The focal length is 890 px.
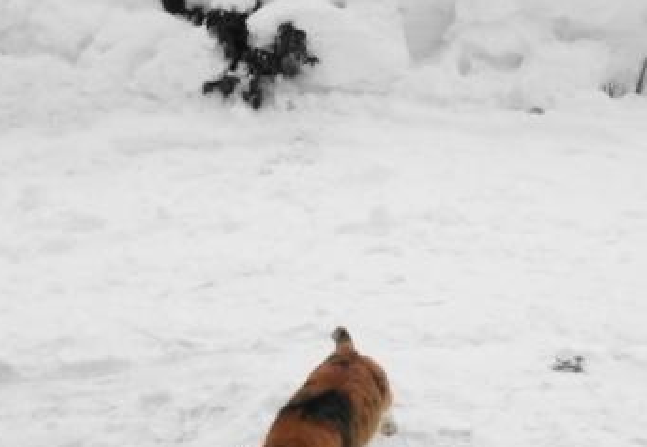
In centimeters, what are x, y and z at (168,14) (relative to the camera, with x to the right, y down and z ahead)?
(-176, -237, 1028)

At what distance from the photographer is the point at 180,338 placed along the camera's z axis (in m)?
6.20

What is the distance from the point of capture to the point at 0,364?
585 centimetres

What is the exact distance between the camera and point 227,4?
9.93m

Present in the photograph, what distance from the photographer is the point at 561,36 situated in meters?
10.4

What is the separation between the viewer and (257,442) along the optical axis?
201 inches

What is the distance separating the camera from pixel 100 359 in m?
5.93

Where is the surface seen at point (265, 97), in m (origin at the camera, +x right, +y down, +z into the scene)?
(-0.64, -1.36, 9.75)

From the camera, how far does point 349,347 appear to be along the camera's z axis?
16.4ft

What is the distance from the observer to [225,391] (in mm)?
5554

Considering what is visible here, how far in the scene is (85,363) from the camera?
5.90 m
